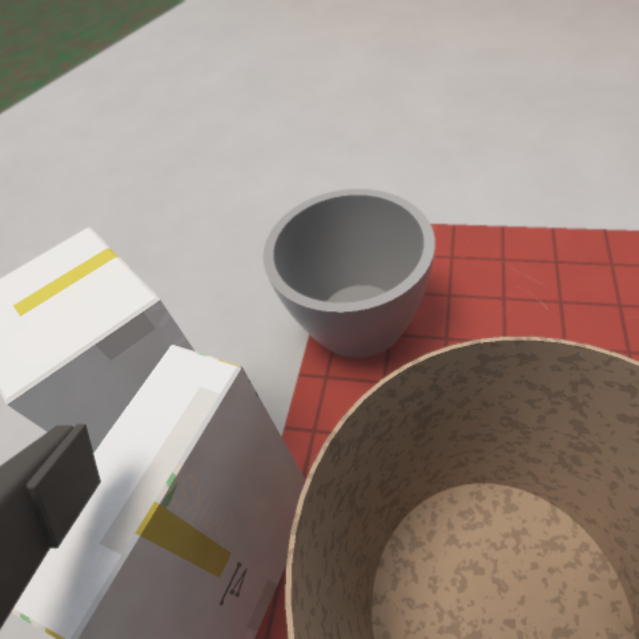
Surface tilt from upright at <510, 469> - 9 deg
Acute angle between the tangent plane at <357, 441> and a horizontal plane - 86 deg
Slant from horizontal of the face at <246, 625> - 90 deg
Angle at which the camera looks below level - 52 deg
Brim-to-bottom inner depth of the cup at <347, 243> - 5.0 centimeters
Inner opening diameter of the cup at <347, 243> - 6.4 centimeters
